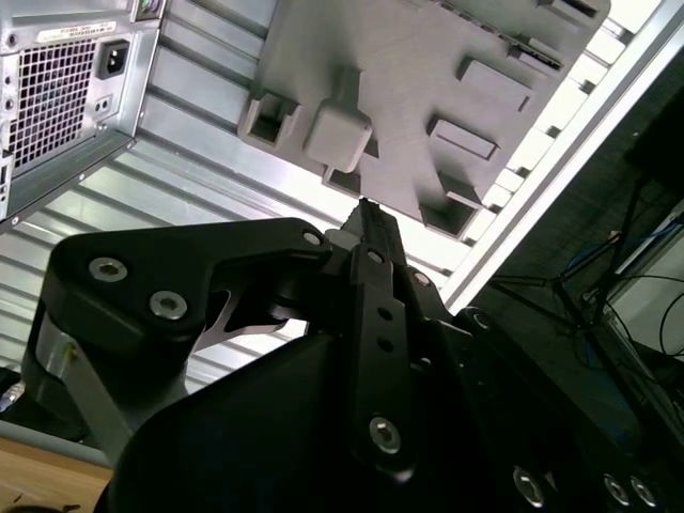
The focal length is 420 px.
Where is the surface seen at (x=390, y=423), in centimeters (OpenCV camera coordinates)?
(0.8, 2.7, 6.7)

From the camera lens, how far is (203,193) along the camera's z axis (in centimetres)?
38.9

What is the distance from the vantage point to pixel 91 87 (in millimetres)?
282

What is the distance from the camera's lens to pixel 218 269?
3.57 inches

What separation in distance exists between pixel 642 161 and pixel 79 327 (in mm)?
1429

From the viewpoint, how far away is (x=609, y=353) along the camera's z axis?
1047 mm

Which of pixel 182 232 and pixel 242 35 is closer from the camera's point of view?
pixel 182 232

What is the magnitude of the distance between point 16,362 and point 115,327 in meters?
0.585

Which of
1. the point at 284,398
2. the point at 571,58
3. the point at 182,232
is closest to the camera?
the point at 284,398

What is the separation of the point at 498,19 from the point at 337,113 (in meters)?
0.179

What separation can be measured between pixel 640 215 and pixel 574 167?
111.6 cm

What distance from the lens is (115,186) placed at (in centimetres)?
38.9

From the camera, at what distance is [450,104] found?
0.332m

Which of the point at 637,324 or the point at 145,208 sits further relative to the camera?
the point at 637,324

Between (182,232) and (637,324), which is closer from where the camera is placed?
(182,232)

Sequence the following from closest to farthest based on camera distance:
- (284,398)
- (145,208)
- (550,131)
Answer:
1. (284,398)
2. (550,131)
3. (145,208)

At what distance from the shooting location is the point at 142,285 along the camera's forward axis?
7.5 centimetres

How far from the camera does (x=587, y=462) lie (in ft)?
0.260

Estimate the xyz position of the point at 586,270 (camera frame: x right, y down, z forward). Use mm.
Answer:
(795, 55, 1361)

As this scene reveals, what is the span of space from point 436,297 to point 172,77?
0.311 m

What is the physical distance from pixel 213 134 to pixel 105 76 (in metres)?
0.091

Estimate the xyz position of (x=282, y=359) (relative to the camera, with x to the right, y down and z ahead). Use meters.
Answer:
(-0.011, 0.019, 0.077)

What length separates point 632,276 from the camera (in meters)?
1.225
